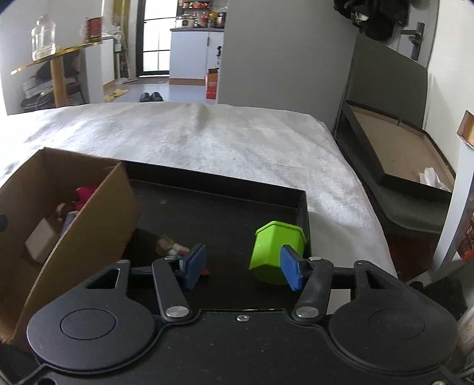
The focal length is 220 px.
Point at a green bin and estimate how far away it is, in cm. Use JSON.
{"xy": [275, 234], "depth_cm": 21.7}
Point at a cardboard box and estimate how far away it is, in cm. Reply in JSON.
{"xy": [96, 240], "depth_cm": 15.9}
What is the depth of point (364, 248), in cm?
26.8
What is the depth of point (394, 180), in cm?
40.7
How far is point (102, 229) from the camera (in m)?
0.17
